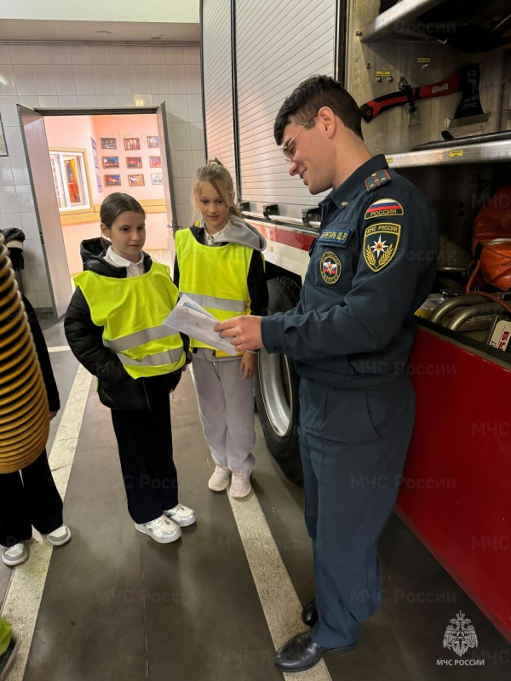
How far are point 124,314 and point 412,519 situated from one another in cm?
135

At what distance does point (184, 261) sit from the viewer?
2158 mm

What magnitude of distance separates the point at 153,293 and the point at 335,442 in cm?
101

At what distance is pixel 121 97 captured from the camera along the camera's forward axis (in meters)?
6.12

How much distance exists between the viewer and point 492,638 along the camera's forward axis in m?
1.70

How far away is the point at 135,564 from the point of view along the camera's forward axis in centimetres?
210

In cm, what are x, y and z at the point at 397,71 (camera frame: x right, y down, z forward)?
(52, -99, 163)

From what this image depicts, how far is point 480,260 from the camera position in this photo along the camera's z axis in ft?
5.20

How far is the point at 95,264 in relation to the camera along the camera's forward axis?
5.92 ft

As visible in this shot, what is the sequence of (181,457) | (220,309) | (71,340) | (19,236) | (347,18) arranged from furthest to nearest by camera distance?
(19,236)
(181,457)
(220,309)
(71,340)
(347,18)

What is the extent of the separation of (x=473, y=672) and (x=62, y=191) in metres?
11.4

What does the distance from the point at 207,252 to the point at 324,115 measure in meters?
1.00

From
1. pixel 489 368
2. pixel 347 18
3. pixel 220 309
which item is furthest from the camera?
pixel 220 309

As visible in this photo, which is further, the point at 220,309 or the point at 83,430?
the point at 83,430

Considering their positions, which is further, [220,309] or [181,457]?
[181,457]

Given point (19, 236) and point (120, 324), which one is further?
point (19, 236)

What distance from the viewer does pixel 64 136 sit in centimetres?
1022

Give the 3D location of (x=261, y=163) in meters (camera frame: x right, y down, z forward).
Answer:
(0.04, -1.03, 2.55)

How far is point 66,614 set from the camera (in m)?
1.85

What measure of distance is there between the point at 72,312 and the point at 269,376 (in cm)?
147

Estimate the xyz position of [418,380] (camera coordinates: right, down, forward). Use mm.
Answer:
(531, 132, 1438)

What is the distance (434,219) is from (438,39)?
96 cm

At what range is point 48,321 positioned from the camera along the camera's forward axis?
629cm
